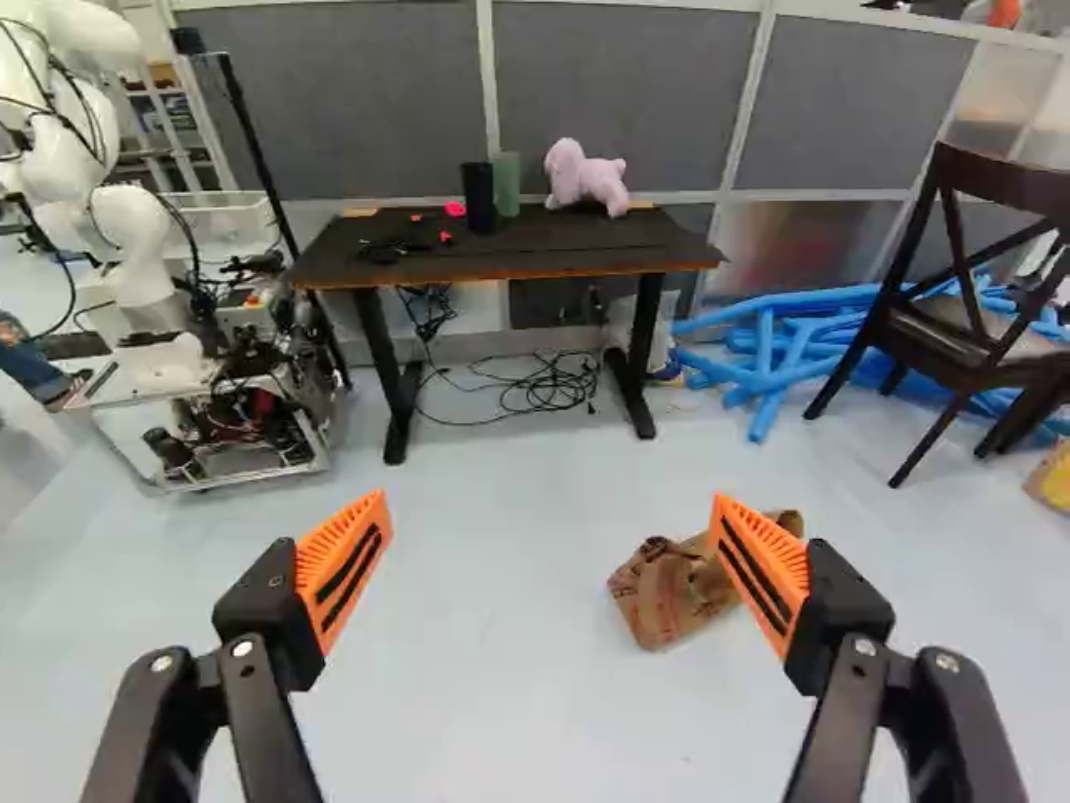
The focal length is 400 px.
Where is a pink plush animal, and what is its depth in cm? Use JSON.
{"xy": [585, 178], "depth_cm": 122.2}
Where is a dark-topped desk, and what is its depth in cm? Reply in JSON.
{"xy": [504, 255], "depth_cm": 101.3}
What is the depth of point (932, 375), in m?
1.126
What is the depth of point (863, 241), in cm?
168.5
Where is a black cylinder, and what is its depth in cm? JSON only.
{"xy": [480, 199], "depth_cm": 108.5}
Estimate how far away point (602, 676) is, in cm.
87.4
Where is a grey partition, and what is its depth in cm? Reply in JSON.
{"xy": [619, 101], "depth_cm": 119.5}
